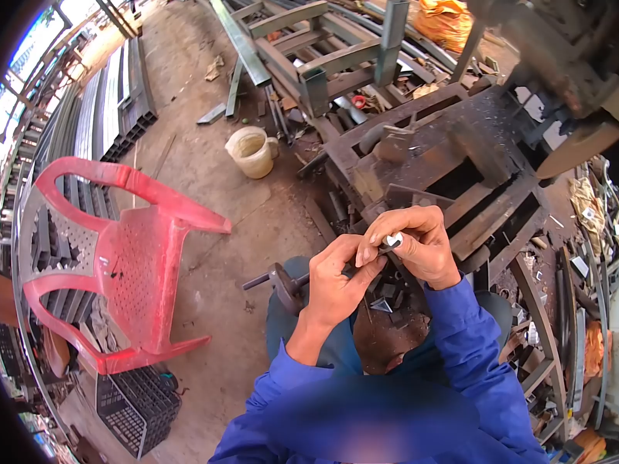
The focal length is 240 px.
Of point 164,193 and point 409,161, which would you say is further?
point 164,193

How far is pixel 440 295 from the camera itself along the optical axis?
0.880ft

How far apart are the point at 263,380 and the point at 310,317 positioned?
6.29 inches

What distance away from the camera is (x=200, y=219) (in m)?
0.656

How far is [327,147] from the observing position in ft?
2.123

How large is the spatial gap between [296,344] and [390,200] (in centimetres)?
29.2

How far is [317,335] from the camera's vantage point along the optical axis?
0.986 feet

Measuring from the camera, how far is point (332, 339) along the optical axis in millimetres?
429

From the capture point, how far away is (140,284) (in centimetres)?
55.1

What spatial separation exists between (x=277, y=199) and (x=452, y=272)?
2.305 feet

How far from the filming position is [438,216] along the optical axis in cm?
22.5

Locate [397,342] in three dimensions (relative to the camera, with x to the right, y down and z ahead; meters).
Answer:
(0.291, 0.381, 0.709)

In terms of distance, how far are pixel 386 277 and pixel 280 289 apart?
1.590ft

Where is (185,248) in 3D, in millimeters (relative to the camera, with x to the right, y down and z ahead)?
(-499, 64, 859)

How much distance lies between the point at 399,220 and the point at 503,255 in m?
0.555

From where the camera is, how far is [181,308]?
84.3cm

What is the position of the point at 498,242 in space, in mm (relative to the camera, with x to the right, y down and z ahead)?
(638, 34, 620)

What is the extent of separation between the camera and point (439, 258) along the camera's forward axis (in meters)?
0.215

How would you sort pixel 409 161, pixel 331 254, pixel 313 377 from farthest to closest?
pixel 409 161 → pixel 313 377 → pixel 331 254

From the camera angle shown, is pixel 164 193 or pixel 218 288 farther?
pixel 218 288

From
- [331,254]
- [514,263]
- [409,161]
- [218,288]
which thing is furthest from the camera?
[218,288]

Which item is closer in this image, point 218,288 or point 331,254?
point 331,254

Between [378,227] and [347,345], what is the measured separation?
315mm
